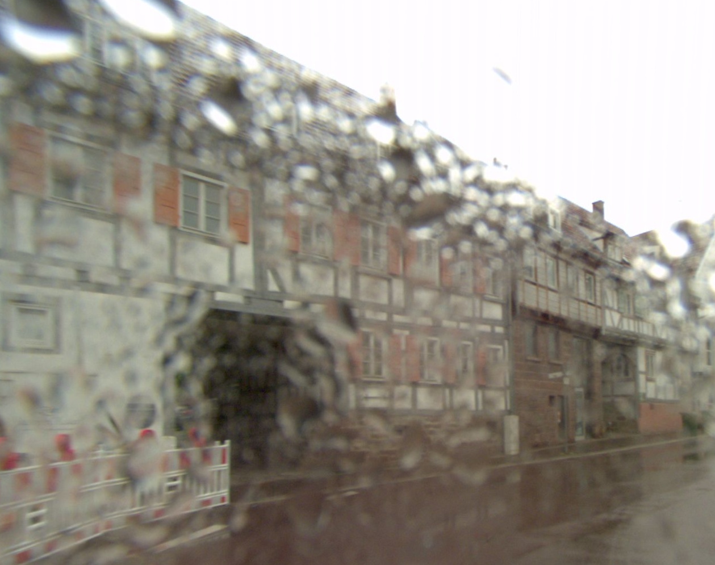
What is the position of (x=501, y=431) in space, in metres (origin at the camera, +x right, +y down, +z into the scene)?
(4.49, 4.53, 15.02)

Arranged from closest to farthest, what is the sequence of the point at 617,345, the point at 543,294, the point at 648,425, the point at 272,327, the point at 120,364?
the point at 120,364, the point at 272,327, the point at 543,294, the point at 648,425, the point at 617,345

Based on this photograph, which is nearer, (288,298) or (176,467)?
(176,467)

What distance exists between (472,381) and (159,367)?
854cm

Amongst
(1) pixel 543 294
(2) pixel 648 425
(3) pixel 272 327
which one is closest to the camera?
(3) pixel 272 327

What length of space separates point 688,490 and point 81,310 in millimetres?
10674

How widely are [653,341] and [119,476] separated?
24566 mm

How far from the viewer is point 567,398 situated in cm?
1837

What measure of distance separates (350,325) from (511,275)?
658cm

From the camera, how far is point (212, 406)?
1853 cm

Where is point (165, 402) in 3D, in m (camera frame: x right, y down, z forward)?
(-3.50, 2.27, 9.93)

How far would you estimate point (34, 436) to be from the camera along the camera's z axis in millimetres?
8706

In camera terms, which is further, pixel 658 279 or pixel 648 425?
pixel 658 279

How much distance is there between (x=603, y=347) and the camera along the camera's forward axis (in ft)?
68.8

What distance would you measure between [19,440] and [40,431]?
302 mm

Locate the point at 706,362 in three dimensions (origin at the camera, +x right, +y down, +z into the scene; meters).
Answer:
(22.76, 4.89, 30.64)

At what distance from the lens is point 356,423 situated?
1216 cm

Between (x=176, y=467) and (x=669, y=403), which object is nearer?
(x=176, y=467)

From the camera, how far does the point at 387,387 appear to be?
12.8 meters

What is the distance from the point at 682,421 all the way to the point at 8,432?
27.8m

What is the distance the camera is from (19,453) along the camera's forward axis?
8.53 meters

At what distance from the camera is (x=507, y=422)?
14868 mm

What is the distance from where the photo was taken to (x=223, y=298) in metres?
11.1
